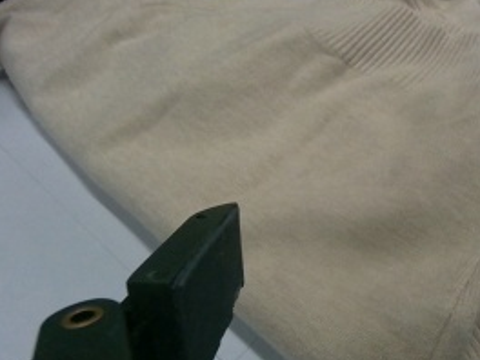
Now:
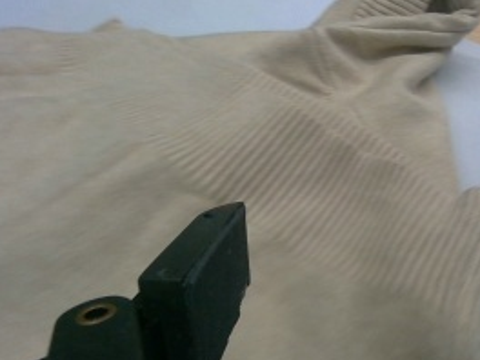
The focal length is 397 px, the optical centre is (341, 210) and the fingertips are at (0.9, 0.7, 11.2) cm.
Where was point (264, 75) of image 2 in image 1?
out of view
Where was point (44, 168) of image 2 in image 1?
[221, 39]
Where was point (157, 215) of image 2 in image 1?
[302, 68]
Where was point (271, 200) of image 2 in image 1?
[384, 63]
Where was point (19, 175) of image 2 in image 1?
[202, 46]
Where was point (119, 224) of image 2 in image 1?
[276, 70]
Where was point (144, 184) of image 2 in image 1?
[294, 46]
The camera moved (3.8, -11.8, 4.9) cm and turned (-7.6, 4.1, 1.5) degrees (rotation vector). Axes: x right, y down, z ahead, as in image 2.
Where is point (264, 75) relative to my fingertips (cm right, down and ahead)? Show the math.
Same point in image 1: out of view, so can't triangulate
Depth by eye ≈ 21.1 cm
Right of the camera = (x − centre x) × depth / focal length = (264 − 341) × 21.1 / 397 = -4.1 cm
Down from the camera = (y − centre y) × depth / focal length = (75 − 210) × 21.1 / 397 = -7.2 cm
Offset = (right, down, depth) − fingertips = (-4.1, -7.2, 21.1) − (0.9, 0.7, 11.2) = (-5.0, -7.9, 9.9) cm
Between the fingers? no
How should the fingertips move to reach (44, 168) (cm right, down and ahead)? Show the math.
Same point in image 1: (221, 39)
Lens distortion: small
Without the rotation = (221, 39) rotated by (7.6, -4.1, -1.5) degrees = (174, -29)
Parallax in y = -29 − 168 = -197 px
Pixels from centre = -29 − 210 = -239 px
Depth = (focal length × move down − pixels from centre × move ahead) / parallax = (397 × (-11.8) − (-239) × 4.9) / (-197) = (-4684.6 − (-1171.1)) / (-197) = -3513.5 / (-197) = 17.8 cm
Right of the camera ≈ -13.5 cm
Down from the camera ≈ -1.9 cm
Offset = (right, down, depth) − fingertips = (-13.5, -1.9, 17.8) − (0.9, 0.7, 11.2) = (-14.4, -2.6, 6.6) cm
Between the fingers? no
